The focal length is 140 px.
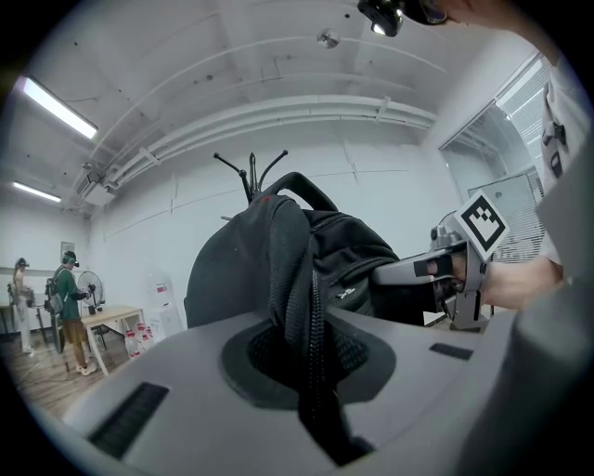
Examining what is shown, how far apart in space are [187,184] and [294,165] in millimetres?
1467

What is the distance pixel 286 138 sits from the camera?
1.595 m

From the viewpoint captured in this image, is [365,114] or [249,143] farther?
[249,143]

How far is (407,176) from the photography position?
1461 millimetres

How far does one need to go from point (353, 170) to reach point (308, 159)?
543 millimetres

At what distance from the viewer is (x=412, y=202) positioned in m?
1.411

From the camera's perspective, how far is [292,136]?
159.8cm

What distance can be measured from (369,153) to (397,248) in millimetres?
1216

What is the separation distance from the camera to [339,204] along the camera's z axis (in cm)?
144.7

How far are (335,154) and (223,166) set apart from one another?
1424mm

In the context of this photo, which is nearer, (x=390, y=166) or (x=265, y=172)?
(x=265, y=172)

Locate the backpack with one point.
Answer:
(277, 260)

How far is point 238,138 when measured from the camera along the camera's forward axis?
1620 millimetres

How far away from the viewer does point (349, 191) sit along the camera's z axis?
1.463 metres

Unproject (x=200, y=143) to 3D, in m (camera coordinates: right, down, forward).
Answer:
(-1.159, -1.085, 1.253)

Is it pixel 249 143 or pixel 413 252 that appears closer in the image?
pixel 413 252

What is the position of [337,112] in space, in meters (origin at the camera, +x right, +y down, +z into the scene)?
(0.404, -1.324, 1.171)

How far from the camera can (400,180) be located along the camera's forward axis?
4.779ft
